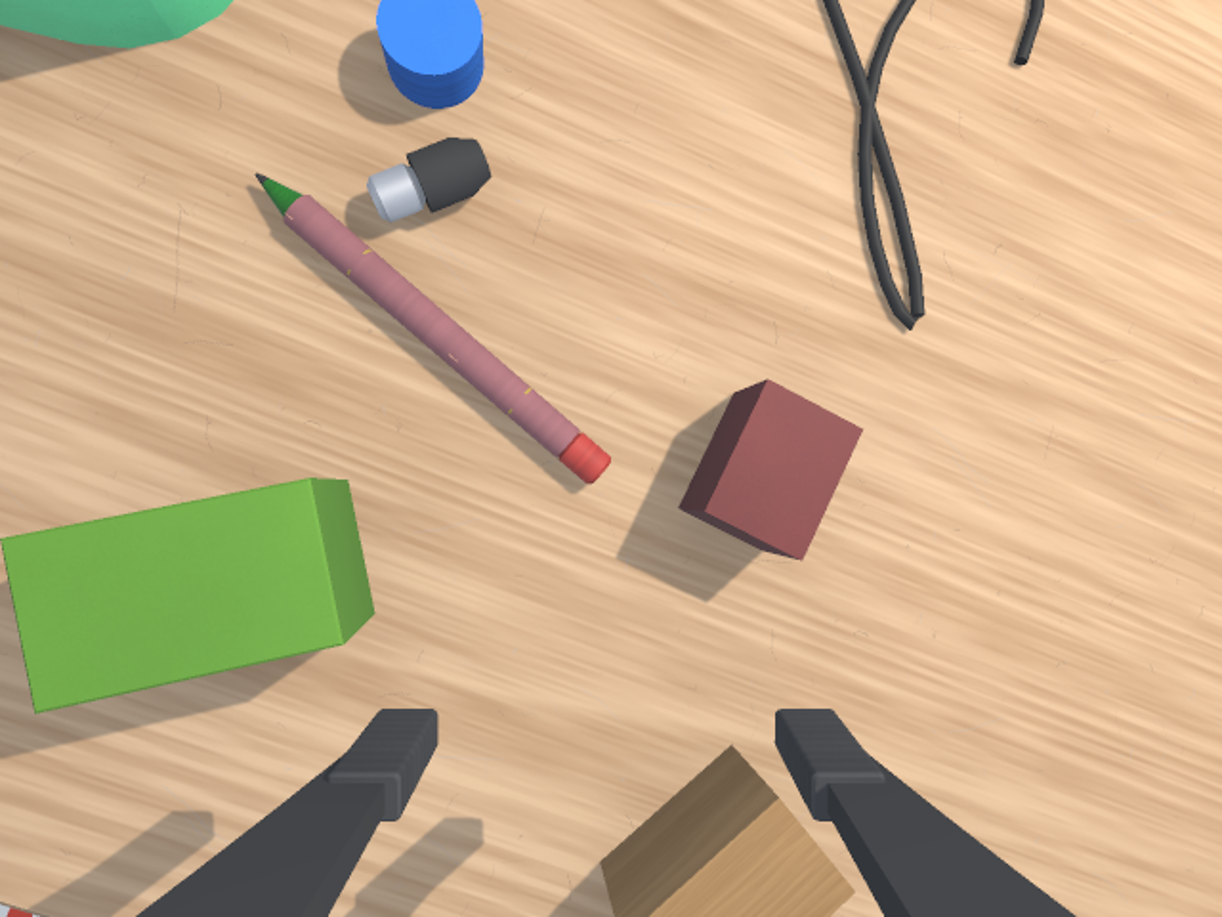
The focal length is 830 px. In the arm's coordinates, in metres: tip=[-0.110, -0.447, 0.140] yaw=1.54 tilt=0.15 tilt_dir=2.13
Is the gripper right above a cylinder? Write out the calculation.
Cylinder: at (432, 48)
Where the gripper would land: (565, 633)
Gap right in the image ≈ -0.040 m
Gap up in the image ≈ 0.165 m
Image right, in the arm's axes = (cos(yaw), sin(yaw)) = (cos(1.54), sin(1.54)) = (0.031, 1.000)
Image up, in the arm's axes = (-sin(yaw), cos(yaw)) = (-1.000, 0.031)
Move = gap right × image right + gap up × image up = -0.040 × (0.031, 1.000) + 0.165 × (-1.000, 0.031) = (-0.166, -0.035) m
New position = tip + move = (-0.110, -0.447) + (-0.166, -0.035) = (-0.276, -0.482) m
Distance to move = √((-0.166)² + (-0.035)²) = 0.170 m
Lined up (within 0.02 m)? 0.170 ≥ 0.02, so no
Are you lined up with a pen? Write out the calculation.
Pen: at (438, 331)
Where the gripper would land: (565, 633)
Gap right in the image ≈ -0.038 m
Gap up in the image ≈ 0.088 m
Image right, in the arm's axes = (cos(yaw), sin(yaw)) = (cos(1.54), sin(1.54)) = (0.031, 1.000)
Image up, in the arm's axes = (-sin(yaw), cos(yaw)) = (-1.000, 0.031)
Move = gap right × image right + gap up × image up = -0.038 × (0.031, 1.000) + 0.088 × (-1.000, 0.031) = (-0.089, -0.035) m
New position = tip + move = (-0.110, -0.447) + (-0.089, -0.035) = (-0.199, -0.482) m
Distance to move = √((-0.089)² + (-0.035)²) = 0.096 m
Lined up (within 0.02 m)? 0.096 ≥ 0.02, so no
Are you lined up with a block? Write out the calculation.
Block: at (722, 854)
Where the gripper would land: (565, 633)
Gap right in the image ≈ 0.037 m
Gap up in the image ≈ -0.049 m
Image right, in the arm's axes = (cos(yaw), sin(yaw)) = (cos(1.54), sin(1.54)) = (0.031, 1.000)
Image up, in the arm's axes = (-sin(yaw), cos(yaw)) = (-1.000, 0.031)
Move = gap right × image right + gap up × image up = 0.037 × (0.031, 1.000) + (-0.049) × (-1.000, 0.031) = (0.050, 0.035) m
New position = tip + move = (-0.110, -0.447) + (0.050, 0.035) = (-0.060, -0.412) m
Distance to move = √(0.050² + 0.035²) = 0.061 m
Lined up (within 0.02 m)? 0.061 ≥ 0.02, so no
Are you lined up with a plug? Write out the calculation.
Plug: at (430, 178)
Where the gripper would land: (565, 633)
Gap right in the image ≈ -0.040 m
Gap up in the image ≈ 0.130 m
Image right, in the arm's axes = (cos(yaw), sin(yaw)) = (cos(1.54), sin(1.54)) = (0.031, 1.000)
Image up, in the arm's axes = (-sin(yaw), cos(yaw)) = (-1.000, 0.031)
Move = gap right × image right + gap up × image up = -0.040 × (0.031, 1.000) + 0.130 × (-1.000, 0.031) = (-0.131, -0.036) m
New position = tip + move = (-0.110, -0.447) + (-0.131, -0.036) = (-0.241, -0.483) m
Distance to move = √((-0.131)² + (-0.036)²) = 0.136 m
Lined up (within 0.02 m)? 0.136 ≥ 0.02, so no
